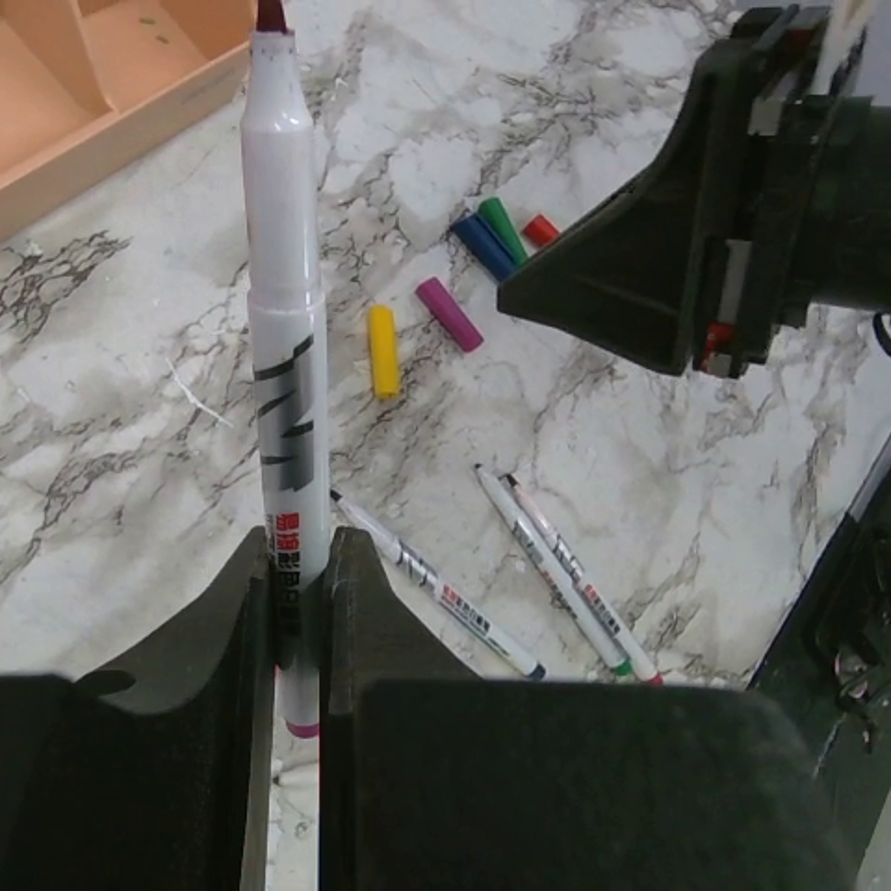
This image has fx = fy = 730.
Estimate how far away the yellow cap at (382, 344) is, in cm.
34.5
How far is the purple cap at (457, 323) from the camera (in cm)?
35.6
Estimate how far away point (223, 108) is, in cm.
33.5
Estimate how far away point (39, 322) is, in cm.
27.8
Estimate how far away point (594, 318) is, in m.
0.272
